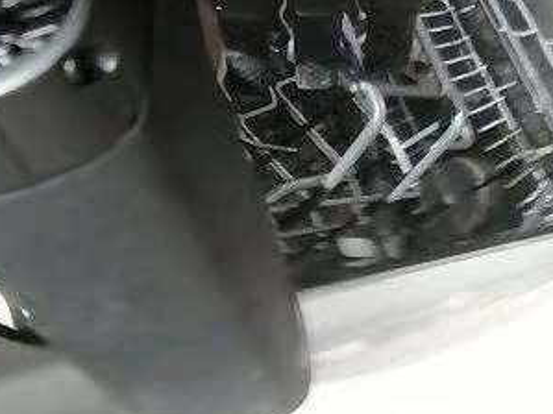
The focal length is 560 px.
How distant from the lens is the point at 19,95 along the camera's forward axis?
5.0cm

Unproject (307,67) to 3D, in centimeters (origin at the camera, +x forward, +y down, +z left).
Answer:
(15.2, -3.9, -0.9)

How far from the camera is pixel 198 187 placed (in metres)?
0.06

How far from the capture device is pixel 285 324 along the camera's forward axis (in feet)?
0.29

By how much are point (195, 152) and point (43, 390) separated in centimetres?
6.5

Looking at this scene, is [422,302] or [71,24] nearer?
[71,24]

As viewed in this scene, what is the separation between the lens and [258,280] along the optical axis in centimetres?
7.3

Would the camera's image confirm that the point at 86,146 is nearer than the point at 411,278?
Yes

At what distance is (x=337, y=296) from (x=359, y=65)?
0.207 feet

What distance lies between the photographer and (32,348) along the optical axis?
0.339ft

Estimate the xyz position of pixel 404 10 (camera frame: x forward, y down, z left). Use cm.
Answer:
(12.2, -4.4, -2.8)

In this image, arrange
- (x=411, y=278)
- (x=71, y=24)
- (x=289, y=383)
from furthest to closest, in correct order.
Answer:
(x=411, y=278), (x=289, y=383), (x=71, y=24)

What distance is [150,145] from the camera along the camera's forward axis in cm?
5.4

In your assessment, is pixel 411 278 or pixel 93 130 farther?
pixel 411 278

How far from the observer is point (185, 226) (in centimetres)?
6.0

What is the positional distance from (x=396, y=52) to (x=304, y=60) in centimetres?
2.5

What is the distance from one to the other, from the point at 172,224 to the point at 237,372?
36 millimetres

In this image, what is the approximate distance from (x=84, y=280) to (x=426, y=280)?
116 mm

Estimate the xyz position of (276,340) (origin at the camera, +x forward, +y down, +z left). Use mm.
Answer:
(86, 20, 0)

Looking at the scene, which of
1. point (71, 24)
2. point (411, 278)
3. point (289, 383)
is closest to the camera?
point (71, 24)

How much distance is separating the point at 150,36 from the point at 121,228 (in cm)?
2.0

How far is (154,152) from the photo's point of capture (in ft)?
0.18

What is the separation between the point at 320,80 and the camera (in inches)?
6.20
